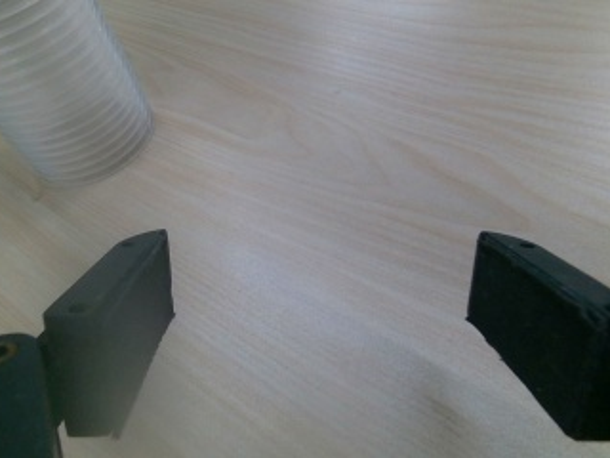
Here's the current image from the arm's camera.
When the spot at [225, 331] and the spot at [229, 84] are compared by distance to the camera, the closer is the spot at [225, 331].
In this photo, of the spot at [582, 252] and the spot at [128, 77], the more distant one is the spot at [128, 77].
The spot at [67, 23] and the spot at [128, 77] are 4.1 cm apart.
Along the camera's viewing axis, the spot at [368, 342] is 14.2 cm out.
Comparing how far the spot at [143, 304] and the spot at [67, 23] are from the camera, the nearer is the spot at [143, 304].
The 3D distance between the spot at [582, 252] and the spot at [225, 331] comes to 13.1 cm.
